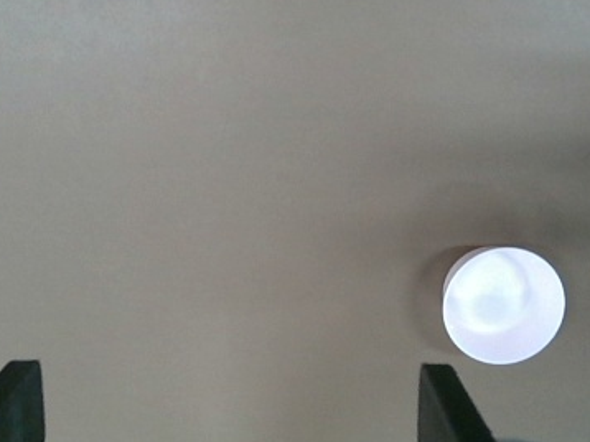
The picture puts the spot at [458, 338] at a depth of 67 centimeters.
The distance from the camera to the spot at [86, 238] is 66 centimeters.
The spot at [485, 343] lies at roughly 68 centimeters from the camera.
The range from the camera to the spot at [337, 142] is 64 centimeters.
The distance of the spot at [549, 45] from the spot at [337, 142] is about 23 centimeters.
